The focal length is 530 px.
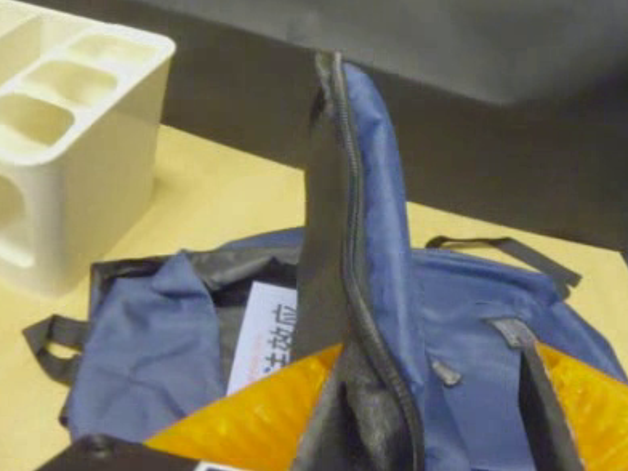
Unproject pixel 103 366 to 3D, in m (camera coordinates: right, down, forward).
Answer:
(-0.143, 0.100, 0.320)

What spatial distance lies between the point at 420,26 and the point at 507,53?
0.11 metres

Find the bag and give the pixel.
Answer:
(466,305)

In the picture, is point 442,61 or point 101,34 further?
point 442,61

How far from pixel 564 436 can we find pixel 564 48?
0.56 metres

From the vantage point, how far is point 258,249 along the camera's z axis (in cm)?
43.7

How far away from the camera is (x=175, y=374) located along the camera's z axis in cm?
32.9

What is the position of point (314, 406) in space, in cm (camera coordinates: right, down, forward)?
(-0.2, 4.4, 11.5)

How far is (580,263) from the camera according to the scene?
0.62 metres

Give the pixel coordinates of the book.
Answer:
[261, 337]

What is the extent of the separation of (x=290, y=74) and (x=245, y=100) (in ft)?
0.27

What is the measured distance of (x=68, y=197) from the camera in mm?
368

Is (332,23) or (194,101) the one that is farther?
(194,101)

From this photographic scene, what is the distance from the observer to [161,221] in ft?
1.81

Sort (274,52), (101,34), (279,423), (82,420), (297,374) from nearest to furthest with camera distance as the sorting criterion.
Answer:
(279,423) → (297,374) → (82,420) → (101,34) → (274,52)

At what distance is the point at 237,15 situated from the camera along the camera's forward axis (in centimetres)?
63.8

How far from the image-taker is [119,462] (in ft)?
0.27

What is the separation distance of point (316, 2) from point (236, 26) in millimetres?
116

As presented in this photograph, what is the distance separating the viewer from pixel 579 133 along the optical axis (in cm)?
56.5
